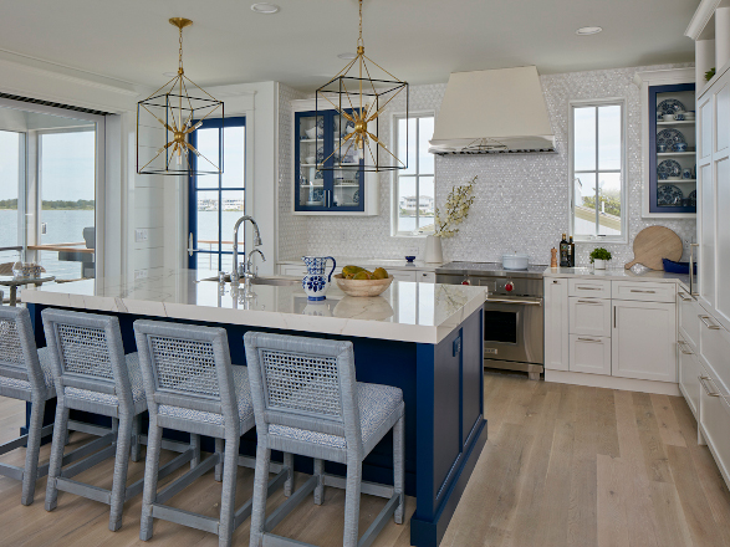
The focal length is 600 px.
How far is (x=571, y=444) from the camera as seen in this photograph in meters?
3.50

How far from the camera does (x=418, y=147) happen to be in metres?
5.91

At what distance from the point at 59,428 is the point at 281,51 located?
3247 millimetres

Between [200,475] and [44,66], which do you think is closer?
[200,475]

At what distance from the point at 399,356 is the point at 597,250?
117 inches

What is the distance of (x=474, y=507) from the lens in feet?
8.94

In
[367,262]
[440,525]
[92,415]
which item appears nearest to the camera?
[440,525]

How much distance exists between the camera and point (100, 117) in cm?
560

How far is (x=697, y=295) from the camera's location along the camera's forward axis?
11.6ft

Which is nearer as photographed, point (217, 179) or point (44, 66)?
point (44, 66)

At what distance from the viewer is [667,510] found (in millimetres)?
2707

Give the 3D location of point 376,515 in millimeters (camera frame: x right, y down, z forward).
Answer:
(49, 1061, 2633)

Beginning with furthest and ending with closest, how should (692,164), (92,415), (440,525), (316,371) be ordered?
(692,164) > (92,415) > (440,525) > (316,371)

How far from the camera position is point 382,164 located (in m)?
5.77

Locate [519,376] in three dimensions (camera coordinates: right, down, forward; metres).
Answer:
(1.29, 0.86, 5.02)

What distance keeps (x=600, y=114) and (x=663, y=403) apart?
253 cm

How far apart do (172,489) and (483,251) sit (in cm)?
380

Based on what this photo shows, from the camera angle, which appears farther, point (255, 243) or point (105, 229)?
point (105, 229)

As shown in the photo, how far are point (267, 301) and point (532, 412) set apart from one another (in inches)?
86.5

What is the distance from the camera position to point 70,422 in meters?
3.42

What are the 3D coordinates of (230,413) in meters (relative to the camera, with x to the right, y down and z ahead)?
(-0.51, 0.53, 2.29)

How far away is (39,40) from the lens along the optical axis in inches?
170

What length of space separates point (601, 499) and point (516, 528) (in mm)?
540
